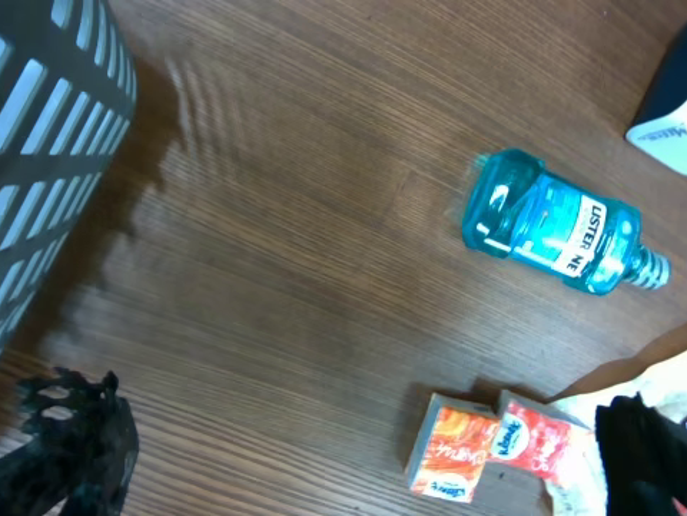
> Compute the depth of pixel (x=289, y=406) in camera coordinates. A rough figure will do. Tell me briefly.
It's 14 inches away.
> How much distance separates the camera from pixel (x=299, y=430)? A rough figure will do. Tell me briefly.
I'd estimate 14 inches.
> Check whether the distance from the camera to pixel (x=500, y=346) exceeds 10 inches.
yes
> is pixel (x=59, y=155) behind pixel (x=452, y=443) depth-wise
no
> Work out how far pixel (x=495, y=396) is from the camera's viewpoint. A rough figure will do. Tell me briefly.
Somewhere near 15 inches.
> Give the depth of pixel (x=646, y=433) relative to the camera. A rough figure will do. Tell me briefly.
Looks like 3 inches.
